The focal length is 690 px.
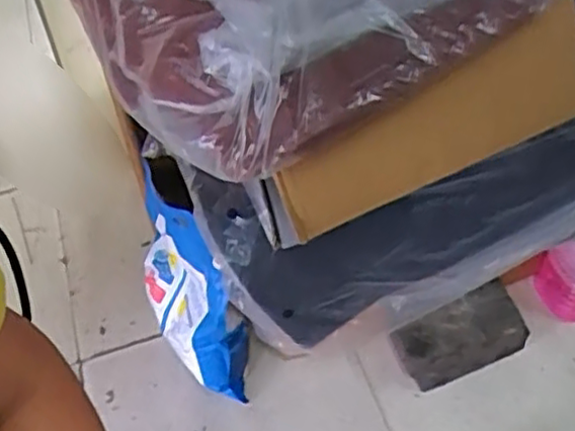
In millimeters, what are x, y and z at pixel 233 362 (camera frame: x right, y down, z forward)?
(-122, 333, 1567)

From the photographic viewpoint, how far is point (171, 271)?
62.20 inches

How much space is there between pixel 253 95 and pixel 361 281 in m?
0.54

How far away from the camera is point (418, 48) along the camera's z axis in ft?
2.73

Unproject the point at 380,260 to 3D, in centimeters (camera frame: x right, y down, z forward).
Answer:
(16.4, 8.0, 121.2)

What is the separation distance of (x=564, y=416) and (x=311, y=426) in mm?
567

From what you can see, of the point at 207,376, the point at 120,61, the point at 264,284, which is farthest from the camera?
the point at 207,376

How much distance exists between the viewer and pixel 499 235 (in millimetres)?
1191

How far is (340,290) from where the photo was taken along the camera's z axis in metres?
1.23

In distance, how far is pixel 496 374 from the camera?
1553 mm

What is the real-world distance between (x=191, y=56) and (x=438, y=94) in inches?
11.85

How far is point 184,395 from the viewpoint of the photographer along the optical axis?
165.0 centimetres

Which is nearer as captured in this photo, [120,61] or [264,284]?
[120,61]

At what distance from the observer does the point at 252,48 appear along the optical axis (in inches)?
30.39

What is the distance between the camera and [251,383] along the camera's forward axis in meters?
1.62

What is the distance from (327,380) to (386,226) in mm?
549

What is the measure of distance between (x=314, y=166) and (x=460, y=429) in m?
0.87

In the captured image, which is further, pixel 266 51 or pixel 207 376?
pixel 207 376

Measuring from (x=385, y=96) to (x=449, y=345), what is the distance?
2.666 feet

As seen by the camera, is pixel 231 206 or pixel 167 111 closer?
pixel 167 111

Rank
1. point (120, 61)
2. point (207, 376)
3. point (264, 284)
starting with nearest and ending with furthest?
point (120, 61)
point (264, 284)
point (207, 376)

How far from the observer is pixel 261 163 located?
773 mm

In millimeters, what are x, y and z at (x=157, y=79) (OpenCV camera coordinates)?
(-156, -164, 838)
